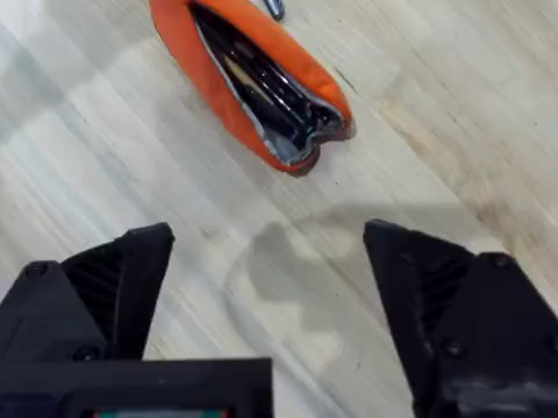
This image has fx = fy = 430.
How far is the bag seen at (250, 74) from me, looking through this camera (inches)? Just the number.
15.5
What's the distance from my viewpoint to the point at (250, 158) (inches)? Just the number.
17.1
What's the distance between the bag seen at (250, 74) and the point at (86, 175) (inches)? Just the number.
8.4
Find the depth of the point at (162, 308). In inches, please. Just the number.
17.7
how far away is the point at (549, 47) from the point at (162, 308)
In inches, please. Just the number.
18.0
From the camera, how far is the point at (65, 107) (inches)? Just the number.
17.9
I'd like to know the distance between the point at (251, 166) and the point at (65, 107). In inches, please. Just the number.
8.5
